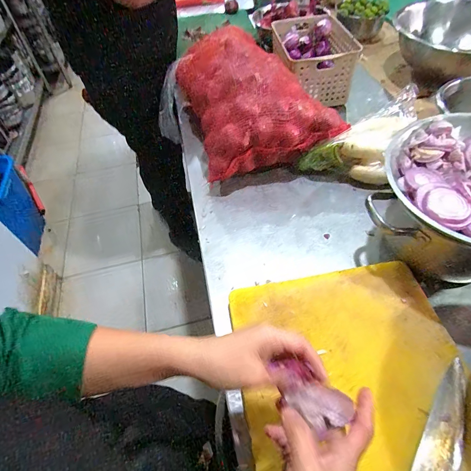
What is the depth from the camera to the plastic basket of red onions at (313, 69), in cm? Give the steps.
Edge pixels: (273, 22), (345, 103)
Actual size across the view ≈ 30.6 cm
Apparent size = √((345 - 273)² + (103 - 22)²) = 108 px
Focal length ≈ 310 px
Depth = focal length × actual size / apparent size = 310 × 30.6 / 108 = 87.8 cm
